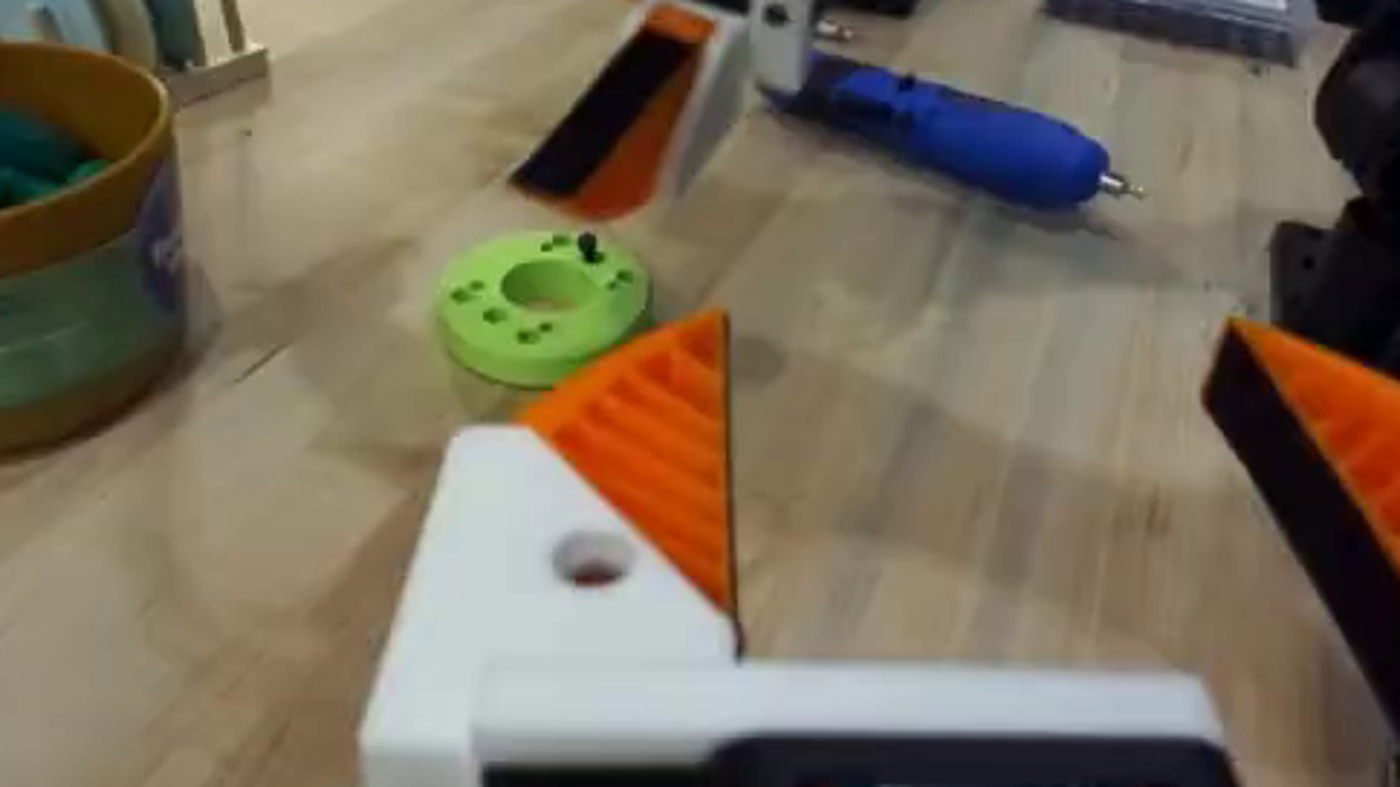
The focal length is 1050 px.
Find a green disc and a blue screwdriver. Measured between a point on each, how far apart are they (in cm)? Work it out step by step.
Green disc: pixel (542, 302), depth ≈ 45.5 cm
Blue screwdriver: pixel (999, 146), depth ≈ 55.2 cm
Gap in the image plane ≈ 23.7 cm
Depth gap = 55.2 - 45.5 = 9.7 cm
Total distance = √(gap in the image plane² + depth gap²) = √(23.7² + 9.7²) = 25.6 cm
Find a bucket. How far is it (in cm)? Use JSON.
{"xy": [1, 316], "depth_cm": 32.5}
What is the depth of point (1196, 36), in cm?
78.5
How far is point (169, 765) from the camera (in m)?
0.28
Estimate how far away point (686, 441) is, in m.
0.16
